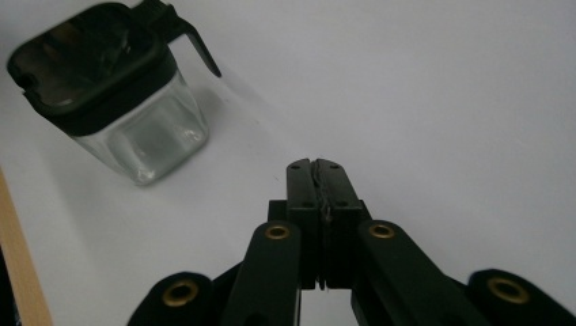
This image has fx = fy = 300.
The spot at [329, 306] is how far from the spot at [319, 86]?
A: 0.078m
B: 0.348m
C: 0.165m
C

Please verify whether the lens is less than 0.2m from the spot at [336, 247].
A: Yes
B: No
A

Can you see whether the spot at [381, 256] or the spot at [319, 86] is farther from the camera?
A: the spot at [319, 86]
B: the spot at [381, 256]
A

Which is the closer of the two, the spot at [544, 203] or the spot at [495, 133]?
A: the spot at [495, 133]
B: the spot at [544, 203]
B

